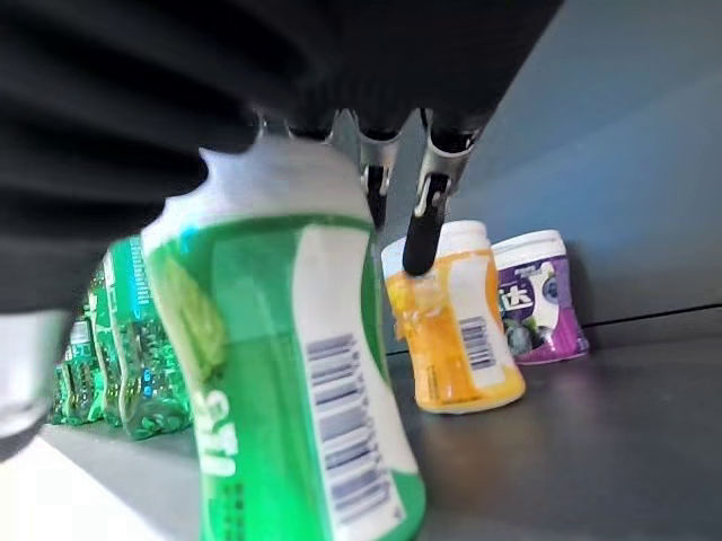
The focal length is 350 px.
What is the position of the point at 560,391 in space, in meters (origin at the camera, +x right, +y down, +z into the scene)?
(0.094, 0.045, 0.155)

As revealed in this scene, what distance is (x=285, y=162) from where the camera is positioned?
2.58 inches

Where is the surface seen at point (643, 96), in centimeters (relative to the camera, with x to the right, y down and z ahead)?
(21.0, -13.4, 24.8)

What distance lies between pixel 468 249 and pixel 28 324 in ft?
0.501

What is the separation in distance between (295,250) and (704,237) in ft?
1.009

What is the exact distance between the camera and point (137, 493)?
12.7 centimetres

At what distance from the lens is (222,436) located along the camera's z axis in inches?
2.44

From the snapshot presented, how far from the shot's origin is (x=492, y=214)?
1.066 ft

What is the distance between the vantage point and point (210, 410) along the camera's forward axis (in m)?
0.063

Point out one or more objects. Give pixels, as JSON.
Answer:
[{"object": "orange jar", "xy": [451, 331]}]

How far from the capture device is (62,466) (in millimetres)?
195

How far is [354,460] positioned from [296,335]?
0.024 m

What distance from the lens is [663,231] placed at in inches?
9.90

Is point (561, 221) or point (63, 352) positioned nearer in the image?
point (63, 352)

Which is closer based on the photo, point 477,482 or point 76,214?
point 76,214

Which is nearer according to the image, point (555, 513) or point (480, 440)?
point (555, 513)

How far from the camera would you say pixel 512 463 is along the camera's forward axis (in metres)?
0.090

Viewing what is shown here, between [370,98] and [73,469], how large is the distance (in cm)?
22.7
